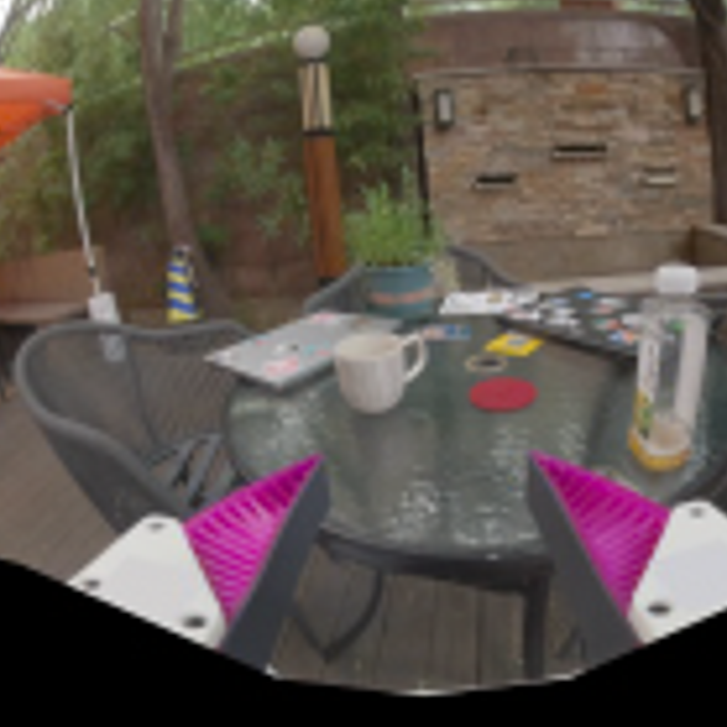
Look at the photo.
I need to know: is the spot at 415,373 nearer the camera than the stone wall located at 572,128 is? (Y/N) Y.
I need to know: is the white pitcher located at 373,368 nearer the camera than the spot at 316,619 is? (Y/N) Y.
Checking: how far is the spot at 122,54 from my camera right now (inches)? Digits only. 104.7
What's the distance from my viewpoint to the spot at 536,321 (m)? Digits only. 0.725
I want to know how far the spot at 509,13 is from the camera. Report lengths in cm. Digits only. 246.7
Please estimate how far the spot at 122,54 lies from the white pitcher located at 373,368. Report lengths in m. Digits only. 3.776
